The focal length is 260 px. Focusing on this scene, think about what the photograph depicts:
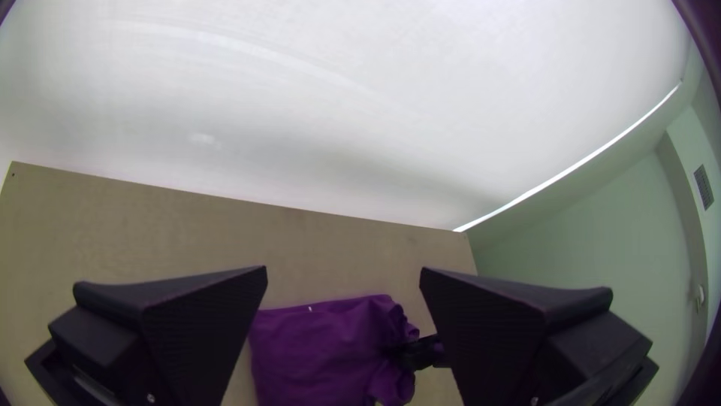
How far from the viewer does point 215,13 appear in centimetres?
17.9

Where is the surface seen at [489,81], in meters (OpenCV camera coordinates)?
(0.228, -0.196, 0.321)

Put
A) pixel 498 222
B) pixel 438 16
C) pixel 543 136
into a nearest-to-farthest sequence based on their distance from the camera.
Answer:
1. pixel 438 16
2. pixel 543 136
3. pixel 498 222

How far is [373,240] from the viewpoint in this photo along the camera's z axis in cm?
55.0

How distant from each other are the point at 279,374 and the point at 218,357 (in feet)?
0.973

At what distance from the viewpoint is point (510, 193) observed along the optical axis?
0.781 metres

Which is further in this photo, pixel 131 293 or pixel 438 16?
pixel 438 16

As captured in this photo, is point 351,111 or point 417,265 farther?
point 417,265

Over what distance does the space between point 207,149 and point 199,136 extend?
0.101 feet

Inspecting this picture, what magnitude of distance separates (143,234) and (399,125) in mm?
429

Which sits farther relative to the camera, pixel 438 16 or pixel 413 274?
pixel 413 274

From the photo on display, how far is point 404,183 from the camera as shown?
57.8 cm

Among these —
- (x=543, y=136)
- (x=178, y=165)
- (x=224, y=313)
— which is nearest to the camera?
(x=224, y=313)

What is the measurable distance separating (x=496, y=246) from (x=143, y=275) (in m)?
1.852

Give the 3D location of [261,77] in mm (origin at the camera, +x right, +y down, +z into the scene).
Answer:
(-96, -155, 269)

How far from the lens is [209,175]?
1.342 ft

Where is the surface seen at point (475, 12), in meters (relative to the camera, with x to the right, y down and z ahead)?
(0.159, -0.233, 0.213)

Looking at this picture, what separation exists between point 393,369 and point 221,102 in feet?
1.582

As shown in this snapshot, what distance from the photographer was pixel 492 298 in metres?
0.060

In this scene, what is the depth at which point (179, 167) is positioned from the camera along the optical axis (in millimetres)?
368

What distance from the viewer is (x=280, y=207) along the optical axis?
0.454m

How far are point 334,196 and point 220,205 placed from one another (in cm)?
25.7

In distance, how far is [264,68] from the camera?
0.852ft
